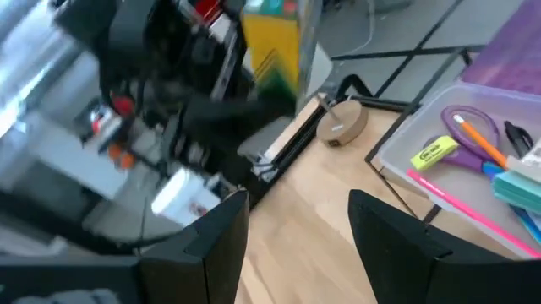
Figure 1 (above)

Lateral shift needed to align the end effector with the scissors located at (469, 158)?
20 centimeters to the right.
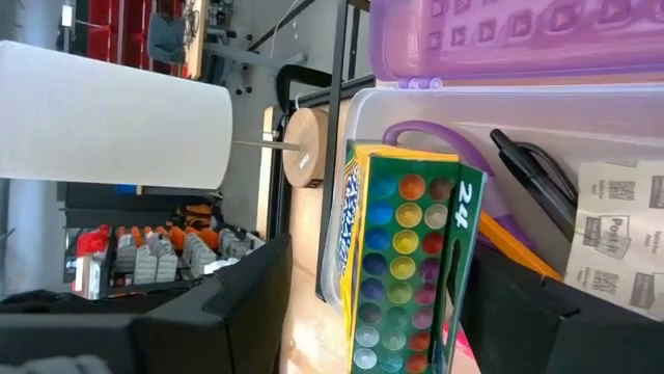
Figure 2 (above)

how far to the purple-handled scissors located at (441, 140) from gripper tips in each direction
4 centimeters to the right, 2 centimeters up, 7 centimeters forward.
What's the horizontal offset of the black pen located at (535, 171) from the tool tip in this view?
7 centimeters to the right.
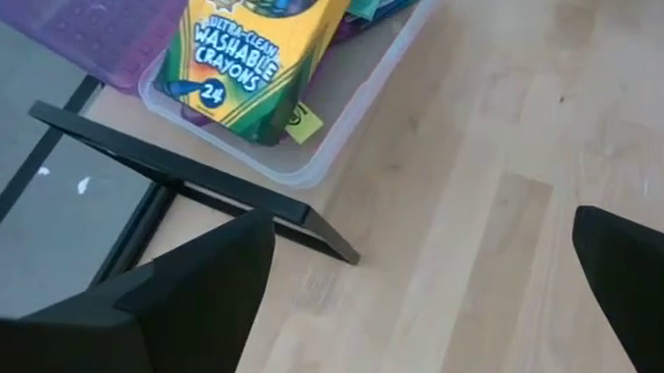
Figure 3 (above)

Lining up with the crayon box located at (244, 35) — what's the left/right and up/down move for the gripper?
9 centimeters to the left, 4 centimeters up.
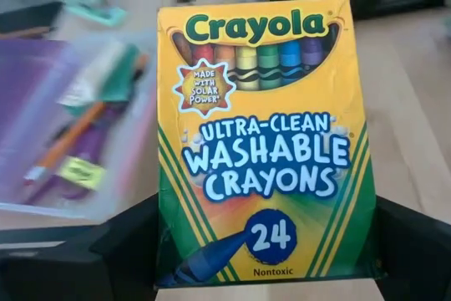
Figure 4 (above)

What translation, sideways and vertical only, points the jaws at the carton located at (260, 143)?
0 centimeters to the left, 3 centimeters up.
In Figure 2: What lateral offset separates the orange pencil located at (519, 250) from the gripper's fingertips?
6 centimeters to the right.
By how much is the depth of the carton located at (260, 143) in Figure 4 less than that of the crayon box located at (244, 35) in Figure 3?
15 centimeters.
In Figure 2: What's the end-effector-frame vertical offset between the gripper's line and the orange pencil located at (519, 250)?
1 centimeter down.
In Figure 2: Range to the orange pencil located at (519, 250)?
13 centimeters.
